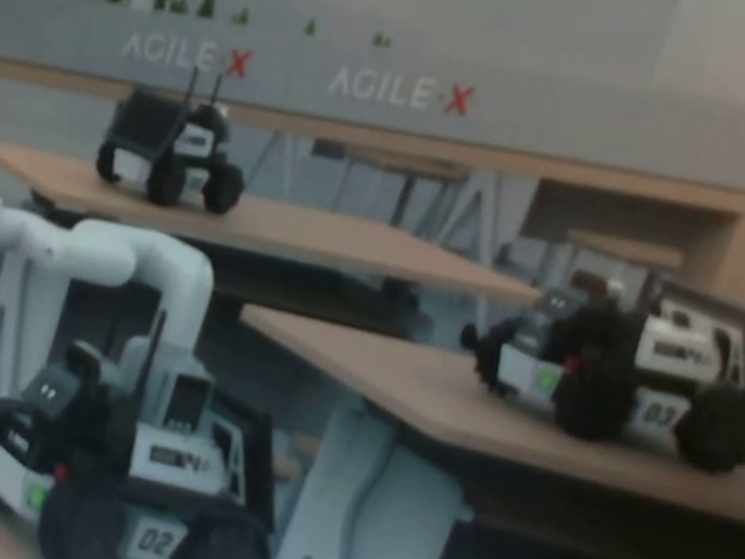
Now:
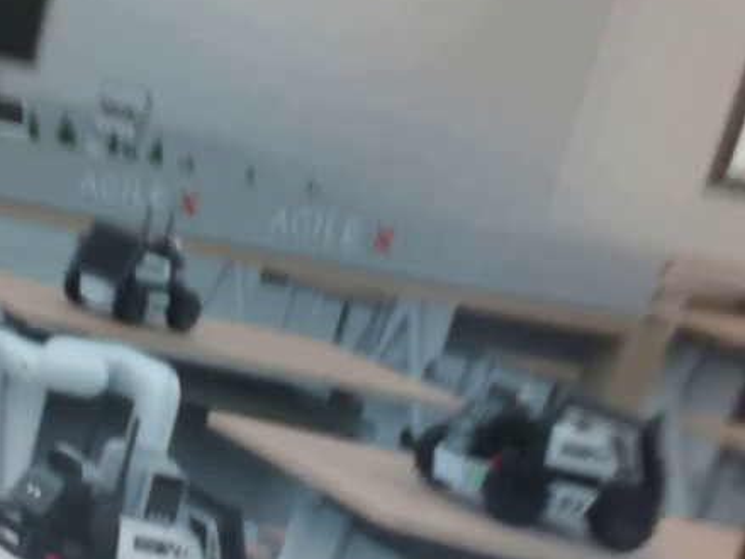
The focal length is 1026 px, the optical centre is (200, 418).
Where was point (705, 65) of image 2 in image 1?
out of view
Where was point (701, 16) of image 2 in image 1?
out of view
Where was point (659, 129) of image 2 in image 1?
out of view
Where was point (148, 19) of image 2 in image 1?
out of view
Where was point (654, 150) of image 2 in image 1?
out of view
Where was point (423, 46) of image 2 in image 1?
out of view
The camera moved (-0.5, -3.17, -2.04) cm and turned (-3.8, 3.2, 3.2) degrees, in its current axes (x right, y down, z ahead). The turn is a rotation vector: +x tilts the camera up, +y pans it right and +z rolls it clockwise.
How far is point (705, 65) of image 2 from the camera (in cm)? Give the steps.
Match in image 1: out of view, so can't triangulate
Estimated depth ≈ 14.2 cm
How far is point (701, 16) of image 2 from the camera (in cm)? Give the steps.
Match in image 1: out of view, so can't triangulate
Estimated depth ≈ 14.3 cm
